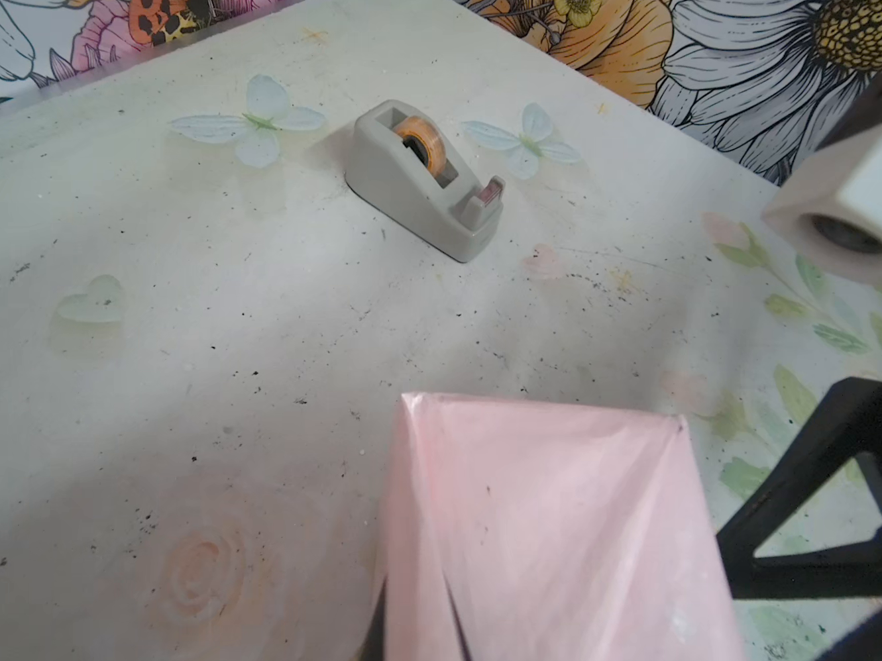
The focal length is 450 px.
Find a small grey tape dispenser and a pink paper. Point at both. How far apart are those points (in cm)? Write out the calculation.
Small grey tape dispenser: at (452, 210), depth ≈ 31.2 cm
Pink paper: at (545, 505), depth ≈ 10.6 cm
Difference across the image ≈ 11.7 cm
Depth difference = 31.2 − 10.6 = 20.6 cm
Straight-line distance = √(difference across the image² + depth difference²) = √(11.7² + 20.6²) = 23.7 cm
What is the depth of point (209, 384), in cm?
24.6
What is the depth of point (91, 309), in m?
0.26
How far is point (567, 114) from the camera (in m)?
0.46
